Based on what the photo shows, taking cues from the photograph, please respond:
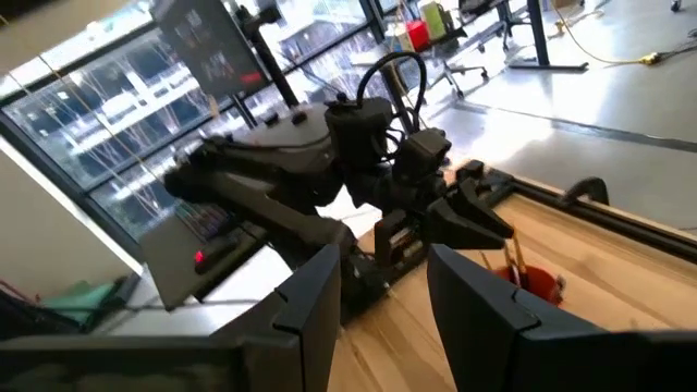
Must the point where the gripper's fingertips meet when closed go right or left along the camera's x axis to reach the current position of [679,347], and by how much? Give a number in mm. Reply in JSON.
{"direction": "right", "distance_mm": 22}

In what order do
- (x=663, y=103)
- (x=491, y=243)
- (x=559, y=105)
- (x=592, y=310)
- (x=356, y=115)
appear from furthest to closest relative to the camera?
(x=559, y=105)
(x=663, y=103)
(x=592, y=310)
(x=356, y=115)
(x=491, y=243)

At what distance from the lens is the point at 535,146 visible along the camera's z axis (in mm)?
2208

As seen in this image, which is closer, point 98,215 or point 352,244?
point 352,244

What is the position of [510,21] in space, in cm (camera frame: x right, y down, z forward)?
(159.2, -180.7, 362.1)

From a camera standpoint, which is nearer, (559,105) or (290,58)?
(559,105)

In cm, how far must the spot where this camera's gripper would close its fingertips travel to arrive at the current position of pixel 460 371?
3.8

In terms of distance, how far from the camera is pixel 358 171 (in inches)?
16.81

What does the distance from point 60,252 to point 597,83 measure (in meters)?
4.36

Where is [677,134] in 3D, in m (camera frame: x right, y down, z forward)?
(1.622, -0.310, 1.762)

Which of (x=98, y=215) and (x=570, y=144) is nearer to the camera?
(x=570, y=144)

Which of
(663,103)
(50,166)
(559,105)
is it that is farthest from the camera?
(50,166)

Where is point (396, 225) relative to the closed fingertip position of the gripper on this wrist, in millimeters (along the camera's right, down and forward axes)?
(29, 10, 231)

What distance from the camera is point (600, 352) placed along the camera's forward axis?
0.135ft

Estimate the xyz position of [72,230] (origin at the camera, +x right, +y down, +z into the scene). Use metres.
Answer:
(-2.363, 0.286, 2.907)

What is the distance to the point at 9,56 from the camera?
2619 millimetres

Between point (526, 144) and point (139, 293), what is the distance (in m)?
3.14

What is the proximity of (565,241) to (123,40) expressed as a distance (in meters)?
3.48

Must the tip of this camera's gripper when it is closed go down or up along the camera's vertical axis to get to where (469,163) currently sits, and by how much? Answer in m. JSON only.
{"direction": "up", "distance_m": 0.057}

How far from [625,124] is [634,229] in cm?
194.4

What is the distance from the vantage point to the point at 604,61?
263.6cm

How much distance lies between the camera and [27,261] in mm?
2808

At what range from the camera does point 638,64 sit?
7.909ft

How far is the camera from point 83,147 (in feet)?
9.71

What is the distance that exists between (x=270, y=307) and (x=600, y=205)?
638mm

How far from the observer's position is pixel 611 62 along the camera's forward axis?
102.03 inches

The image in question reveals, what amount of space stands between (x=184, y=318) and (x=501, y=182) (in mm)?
2272
